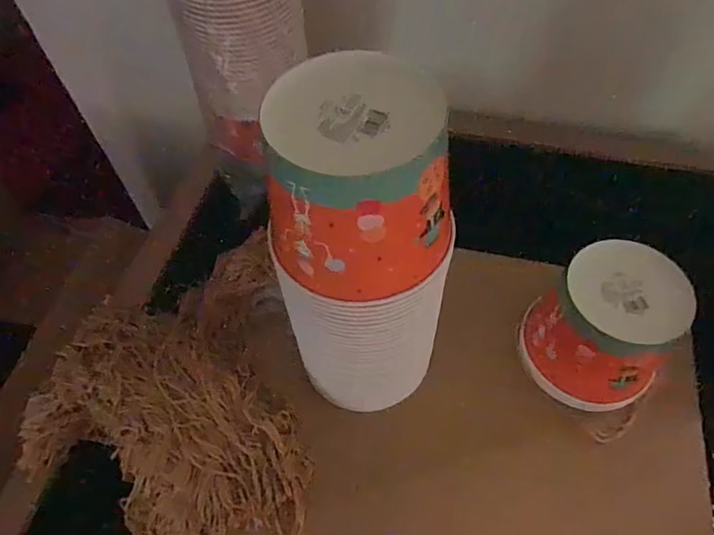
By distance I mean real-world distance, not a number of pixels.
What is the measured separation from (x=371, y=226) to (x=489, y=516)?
17.03 inches

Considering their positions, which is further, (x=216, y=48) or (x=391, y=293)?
(x=216, y=48)

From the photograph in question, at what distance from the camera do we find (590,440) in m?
0.619

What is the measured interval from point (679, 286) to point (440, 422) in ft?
1.022

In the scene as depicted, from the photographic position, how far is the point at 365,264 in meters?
0.389

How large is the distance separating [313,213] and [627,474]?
495 mm

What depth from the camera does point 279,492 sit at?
575 millimetres

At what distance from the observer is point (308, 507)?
1.907 ft

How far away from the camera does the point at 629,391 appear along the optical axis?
590 mm

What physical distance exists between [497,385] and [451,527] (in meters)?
0.176

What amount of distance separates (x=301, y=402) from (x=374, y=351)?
0.385 feet

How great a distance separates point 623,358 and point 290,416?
377 millimetres

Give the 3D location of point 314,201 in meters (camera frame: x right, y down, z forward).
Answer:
(-0.028, -0.044, 0.348)

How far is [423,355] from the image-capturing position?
0.645 meters

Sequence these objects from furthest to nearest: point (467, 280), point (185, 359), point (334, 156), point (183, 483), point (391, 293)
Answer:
1. point (467, 280)
2. point (185, 359)
3. point (183, 483)
4. point (391, 293)
5. point (334, 156)

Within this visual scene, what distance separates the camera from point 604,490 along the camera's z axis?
59.6 cm

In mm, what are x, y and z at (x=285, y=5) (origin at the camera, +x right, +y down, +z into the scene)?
(-90, -330, 658)

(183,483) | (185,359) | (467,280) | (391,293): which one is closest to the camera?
(391,293)

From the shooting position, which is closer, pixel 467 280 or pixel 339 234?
pixel 339 234

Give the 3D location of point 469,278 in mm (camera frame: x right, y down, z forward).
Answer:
(149, 15, 690)

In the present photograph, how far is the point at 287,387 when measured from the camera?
0.655 m

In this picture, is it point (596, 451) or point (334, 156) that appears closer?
point (334, 156)

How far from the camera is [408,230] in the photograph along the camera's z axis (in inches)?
14.79
